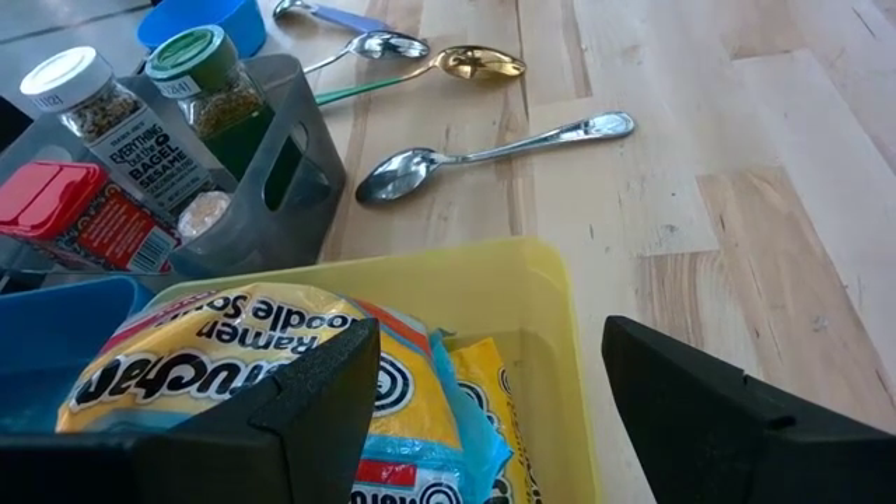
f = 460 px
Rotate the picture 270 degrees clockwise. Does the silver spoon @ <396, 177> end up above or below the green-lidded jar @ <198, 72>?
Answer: above
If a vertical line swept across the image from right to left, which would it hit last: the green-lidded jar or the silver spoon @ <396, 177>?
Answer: the green-lidded jar
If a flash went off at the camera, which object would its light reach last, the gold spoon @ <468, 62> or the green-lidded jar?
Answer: the gold spoon
